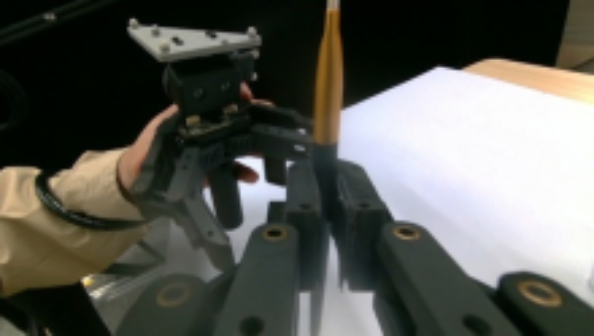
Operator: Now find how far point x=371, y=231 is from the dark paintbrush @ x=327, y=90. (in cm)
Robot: 4.0 cm
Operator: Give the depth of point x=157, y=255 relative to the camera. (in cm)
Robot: 147.7 cm
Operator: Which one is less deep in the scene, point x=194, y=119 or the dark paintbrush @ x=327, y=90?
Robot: the dark paintbrush @ x=327, y=90
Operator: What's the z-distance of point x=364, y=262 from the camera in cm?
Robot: 7.7 cm
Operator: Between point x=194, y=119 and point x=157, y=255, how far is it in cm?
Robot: 148.1 cm
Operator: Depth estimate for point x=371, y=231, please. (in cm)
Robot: 7.5 cm
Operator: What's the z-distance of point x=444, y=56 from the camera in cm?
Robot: 120.5 cm
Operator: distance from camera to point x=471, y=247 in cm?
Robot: 23.9 cm
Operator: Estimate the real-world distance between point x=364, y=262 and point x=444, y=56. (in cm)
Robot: 134.8 cm
